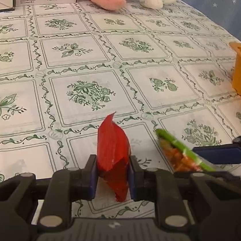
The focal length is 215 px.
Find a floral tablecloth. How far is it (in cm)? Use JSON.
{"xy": [5, 70], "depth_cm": 23.1}
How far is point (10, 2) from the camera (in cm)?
33.4
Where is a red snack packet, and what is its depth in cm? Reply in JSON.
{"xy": [112, 155], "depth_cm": 12.8}
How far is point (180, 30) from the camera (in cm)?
41.1
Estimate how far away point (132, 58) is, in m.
0.296
